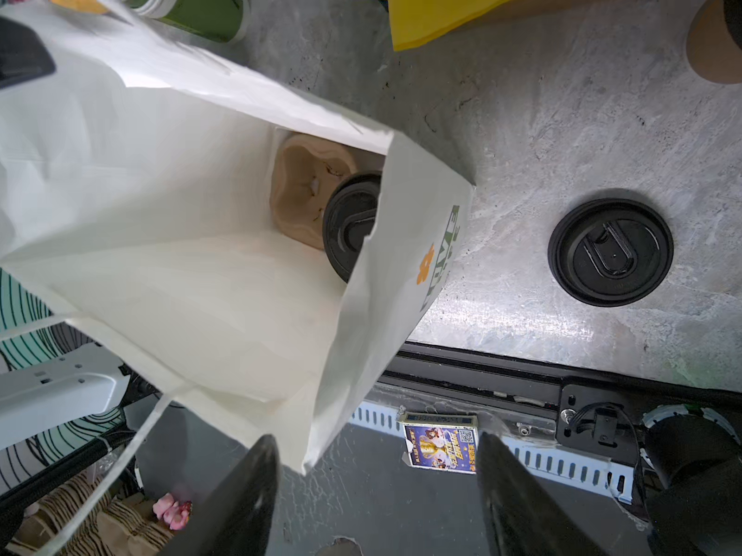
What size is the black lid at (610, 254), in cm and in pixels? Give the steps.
Physical size ≈ 8.8 cm
Edge pixels: (610, 199), (610, 306)
Size in the image = 306 − 199 = 107 px
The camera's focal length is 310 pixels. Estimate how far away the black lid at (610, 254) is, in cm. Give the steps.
Distance = focal length × physical size / size in the image = 310 × 8.8 / 107 = 25.5 cm
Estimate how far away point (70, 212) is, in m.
0.190
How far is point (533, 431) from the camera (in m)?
0.345
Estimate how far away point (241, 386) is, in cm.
14.4
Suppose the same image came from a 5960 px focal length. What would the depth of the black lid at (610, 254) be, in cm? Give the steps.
Distance = focal length × physical size / size in the image = 5960 × 8.8 / 107 = 490.2 cm
